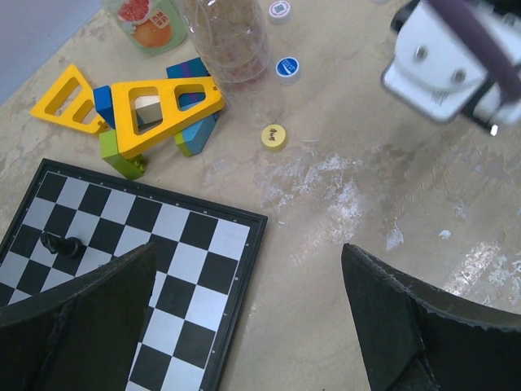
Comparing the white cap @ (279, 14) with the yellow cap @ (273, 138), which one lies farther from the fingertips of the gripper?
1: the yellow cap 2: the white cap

2

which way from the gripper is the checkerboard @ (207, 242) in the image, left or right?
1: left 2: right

1

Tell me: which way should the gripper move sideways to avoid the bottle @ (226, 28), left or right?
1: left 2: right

2

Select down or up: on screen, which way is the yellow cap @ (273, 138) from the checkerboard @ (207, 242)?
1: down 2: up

2

